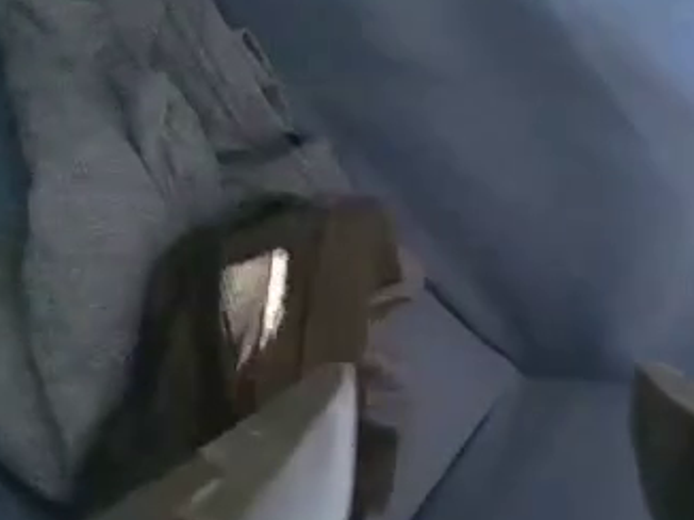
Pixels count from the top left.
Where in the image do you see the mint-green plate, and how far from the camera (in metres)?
I don't see the mint-green plate anywhere in the frame.

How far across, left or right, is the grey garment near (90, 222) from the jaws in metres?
left by 0.140 m

